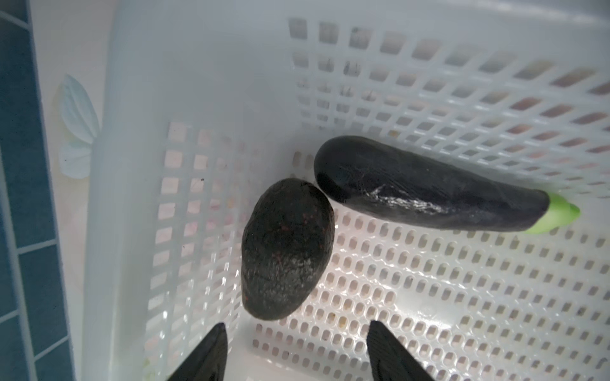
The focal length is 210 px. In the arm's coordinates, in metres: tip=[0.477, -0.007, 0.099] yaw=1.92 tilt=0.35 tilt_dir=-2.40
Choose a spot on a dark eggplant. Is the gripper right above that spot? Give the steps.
Dark eggplant: pixel (426, 194)
Spot straight below the gripper: (301, 295)
Offset right in the picture ≈ 0.069 m
Offset up in the picture ≈ 0.054 m
Picture right, in the arm's axes = (cos(yaw), sin(yaw)) = (cos(1.92), sin(1.92)) = (-0.342, 0.940)
Picture up, in the arm's axes = (-sin(yaw), cos(yaw)) = (-0.940, -0.342)
Move = offset right · picture right + offset up · picture up = 0.069 · (-0.342, 0.940) + 0.054 · (-0.940, -0.342) = (-0.074, 0.046) m
New position = tip + move = (0.477, -0.007) + (-0.074, 0.046) = (0.403, 0.039) m
Distance to move = √((-0.074)² + 0.046²) = 0.087 m
Lined up (within 0.02 m)? 0.087 ≥ 0.02, so no
